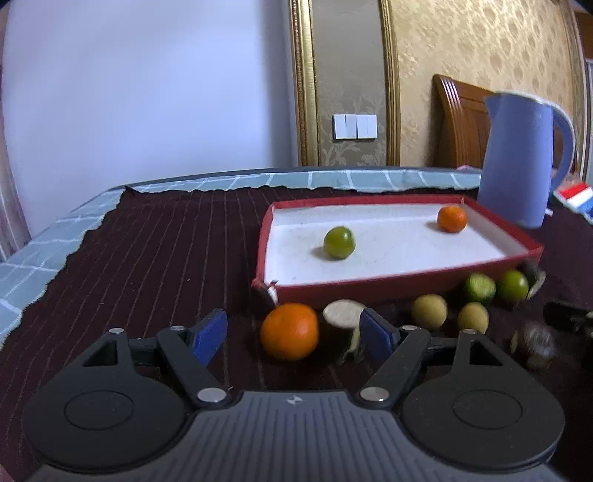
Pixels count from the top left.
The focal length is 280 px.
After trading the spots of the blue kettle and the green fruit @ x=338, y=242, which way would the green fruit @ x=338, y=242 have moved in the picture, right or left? right
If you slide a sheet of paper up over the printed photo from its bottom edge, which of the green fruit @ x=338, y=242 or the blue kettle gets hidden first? the green fruit
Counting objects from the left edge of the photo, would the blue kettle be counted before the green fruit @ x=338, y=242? no
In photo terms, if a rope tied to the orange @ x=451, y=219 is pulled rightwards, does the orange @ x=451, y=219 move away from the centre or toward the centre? away from the centre
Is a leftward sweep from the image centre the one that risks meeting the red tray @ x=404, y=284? no
